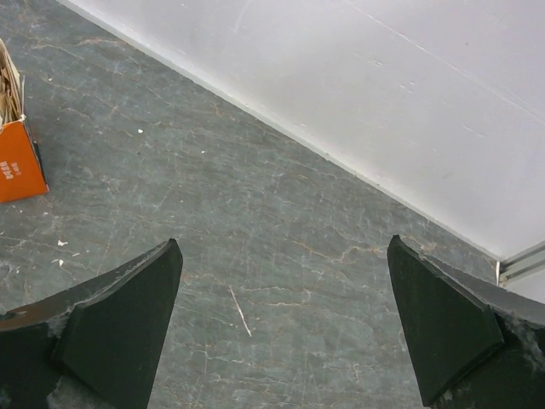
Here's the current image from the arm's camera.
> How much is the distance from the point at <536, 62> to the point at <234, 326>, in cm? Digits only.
49.3
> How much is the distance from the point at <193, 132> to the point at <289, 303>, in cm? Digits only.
30.7
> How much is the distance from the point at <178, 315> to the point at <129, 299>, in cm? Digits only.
36.6
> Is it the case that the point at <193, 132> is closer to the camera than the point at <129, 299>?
no
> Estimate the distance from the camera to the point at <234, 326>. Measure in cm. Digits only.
45.7
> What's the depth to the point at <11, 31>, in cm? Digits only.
59.7
